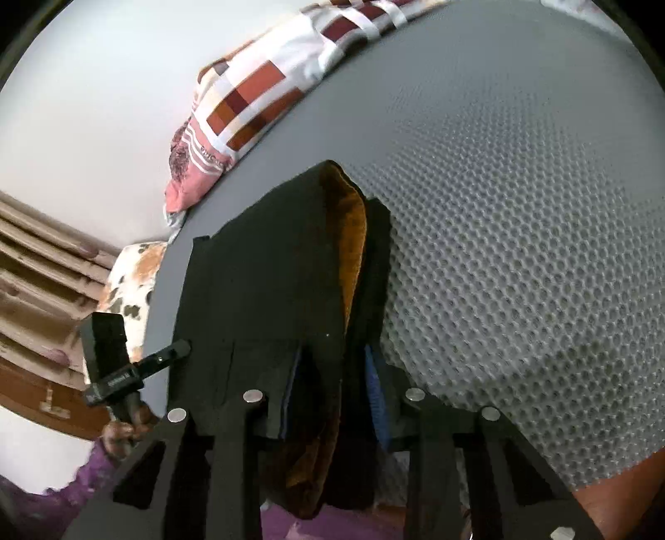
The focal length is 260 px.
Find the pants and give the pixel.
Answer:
(275,266)

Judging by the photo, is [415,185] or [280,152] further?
[280,152]

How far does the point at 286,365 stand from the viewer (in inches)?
3.72

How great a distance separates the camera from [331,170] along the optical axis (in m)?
0.15

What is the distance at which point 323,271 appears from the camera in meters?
0.14

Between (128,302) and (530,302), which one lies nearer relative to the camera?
(530,302)

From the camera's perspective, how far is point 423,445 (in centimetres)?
5.5

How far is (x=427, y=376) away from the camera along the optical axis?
115 mm

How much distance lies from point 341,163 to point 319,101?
0.19 m

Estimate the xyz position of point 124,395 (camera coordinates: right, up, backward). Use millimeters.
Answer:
(-226, -123, -191)

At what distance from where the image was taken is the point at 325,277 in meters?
0.14

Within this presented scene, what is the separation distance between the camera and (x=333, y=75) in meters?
0.33

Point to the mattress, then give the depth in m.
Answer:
(520, 249), 0.100 m

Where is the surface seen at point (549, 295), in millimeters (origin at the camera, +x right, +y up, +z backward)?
(101, -6, -87)

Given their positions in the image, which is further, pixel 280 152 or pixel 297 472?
pixel 280 152

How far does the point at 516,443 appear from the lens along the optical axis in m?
0.05

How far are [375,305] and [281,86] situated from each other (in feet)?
1.33

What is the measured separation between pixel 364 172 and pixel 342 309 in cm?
12.1

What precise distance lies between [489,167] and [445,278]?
7.5cm
